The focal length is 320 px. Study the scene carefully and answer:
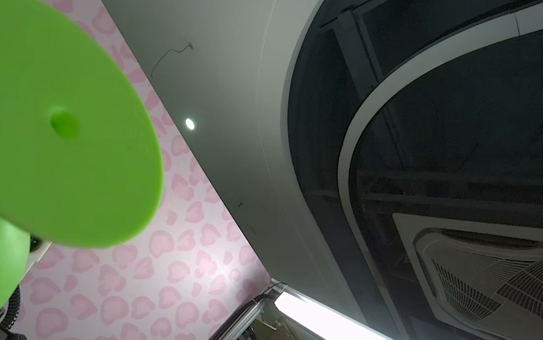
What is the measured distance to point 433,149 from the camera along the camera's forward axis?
2128mm

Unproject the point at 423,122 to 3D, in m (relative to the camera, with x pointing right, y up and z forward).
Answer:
(0.793, 0.228, 2.083)

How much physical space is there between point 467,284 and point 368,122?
1108mm

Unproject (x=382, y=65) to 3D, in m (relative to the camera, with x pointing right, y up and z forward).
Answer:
(0.580, 0.533, 2.099)

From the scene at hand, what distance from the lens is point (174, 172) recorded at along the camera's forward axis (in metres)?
0.813

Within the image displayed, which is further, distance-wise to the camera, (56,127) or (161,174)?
(161,174)

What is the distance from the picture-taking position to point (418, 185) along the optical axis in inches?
87.57

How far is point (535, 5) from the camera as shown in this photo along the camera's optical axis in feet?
4.158

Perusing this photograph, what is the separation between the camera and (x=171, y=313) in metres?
0.796

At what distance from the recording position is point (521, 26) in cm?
130.7

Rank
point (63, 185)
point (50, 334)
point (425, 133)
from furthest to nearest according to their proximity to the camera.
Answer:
point (425, 133)
point (50, 334)
point (63, 185)

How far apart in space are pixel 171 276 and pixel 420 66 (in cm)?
133.1

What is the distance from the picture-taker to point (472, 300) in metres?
2.223

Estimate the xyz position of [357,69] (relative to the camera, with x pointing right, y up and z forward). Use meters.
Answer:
(0.467, 0.539, 2.166)

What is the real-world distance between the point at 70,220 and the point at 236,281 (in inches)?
35.25

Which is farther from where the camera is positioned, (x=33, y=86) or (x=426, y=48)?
(x=426, y=48)

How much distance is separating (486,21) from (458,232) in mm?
1083

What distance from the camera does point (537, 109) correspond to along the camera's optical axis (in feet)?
5.841

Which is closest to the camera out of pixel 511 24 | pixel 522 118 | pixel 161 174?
pixel 161 174

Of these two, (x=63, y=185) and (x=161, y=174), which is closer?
(x=63, y=185)

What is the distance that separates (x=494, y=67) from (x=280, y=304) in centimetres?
149.2

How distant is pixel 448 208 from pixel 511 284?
0.460 metres

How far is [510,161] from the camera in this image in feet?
6.382
